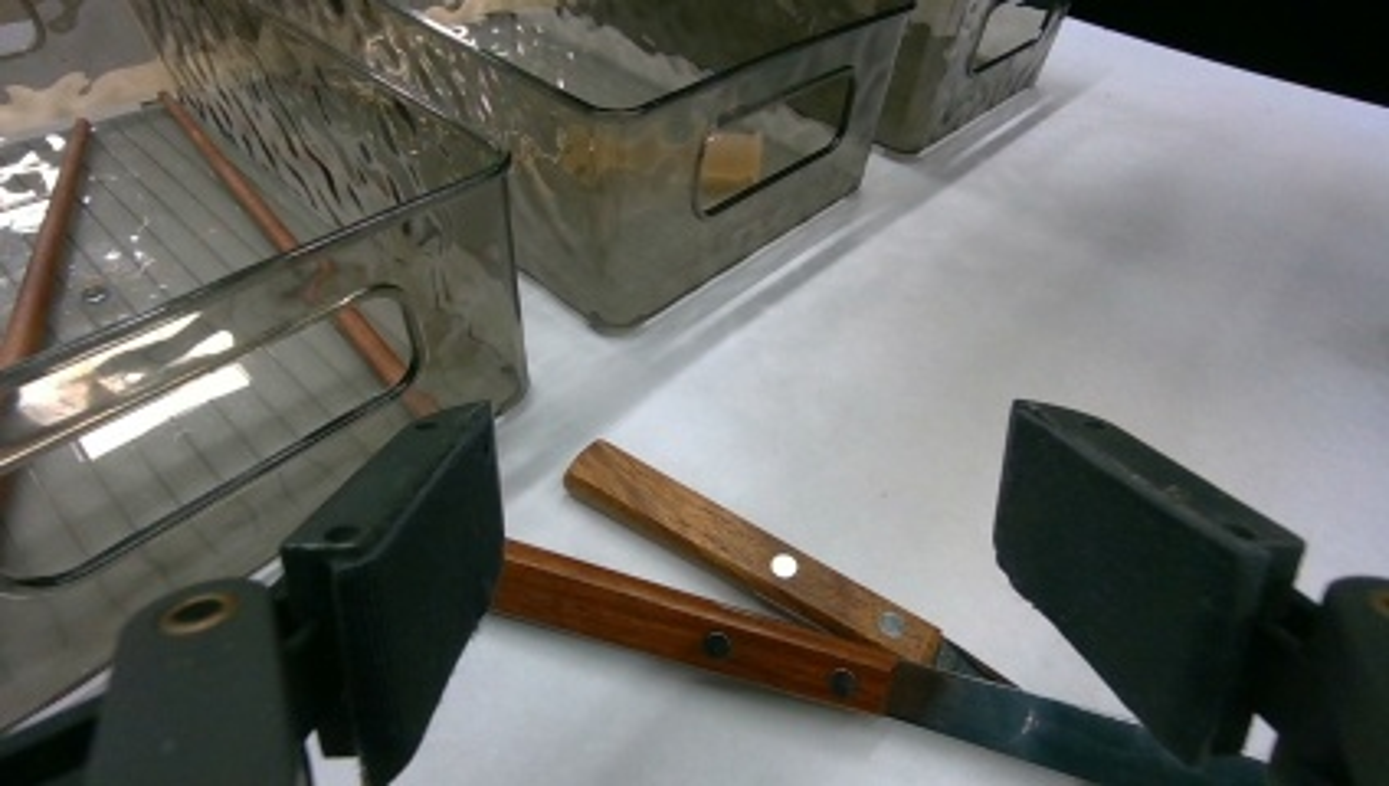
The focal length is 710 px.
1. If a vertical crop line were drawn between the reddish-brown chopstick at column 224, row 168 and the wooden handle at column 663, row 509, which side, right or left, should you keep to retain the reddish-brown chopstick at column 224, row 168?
left
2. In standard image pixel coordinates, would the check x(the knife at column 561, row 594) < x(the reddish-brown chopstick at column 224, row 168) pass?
no
